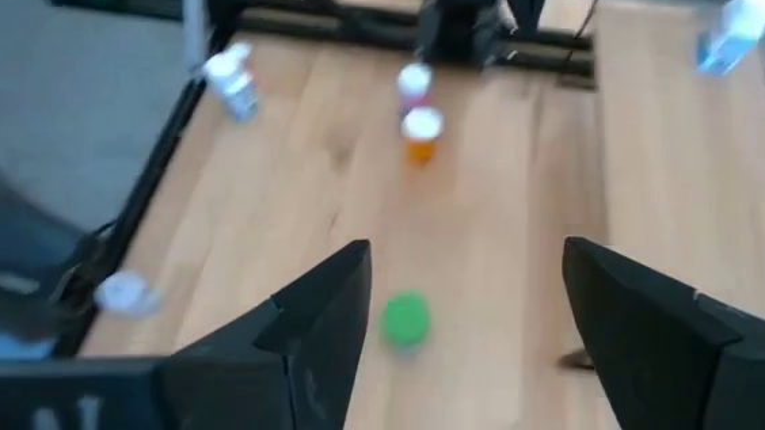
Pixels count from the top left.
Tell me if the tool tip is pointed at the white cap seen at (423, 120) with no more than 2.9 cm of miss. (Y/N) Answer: N.
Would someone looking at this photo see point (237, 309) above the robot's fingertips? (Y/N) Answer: N.
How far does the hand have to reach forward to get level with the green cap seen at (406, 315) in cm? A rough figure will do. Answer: About 24 cm.
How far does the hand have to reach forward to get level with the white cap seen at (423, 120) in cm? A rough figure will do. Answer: About 44 cm.
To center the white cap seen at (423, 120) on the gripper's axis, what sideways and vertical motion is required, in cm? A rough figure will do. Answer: Left by 2 cm / down by 6 cm.
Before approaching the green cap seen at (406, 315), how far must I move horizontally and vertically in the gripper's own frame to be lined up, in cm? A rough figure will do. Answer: Left by 3 cm / down by 20 cm.
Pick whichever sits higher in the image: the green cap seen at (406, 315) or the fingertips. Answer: The fingertips.
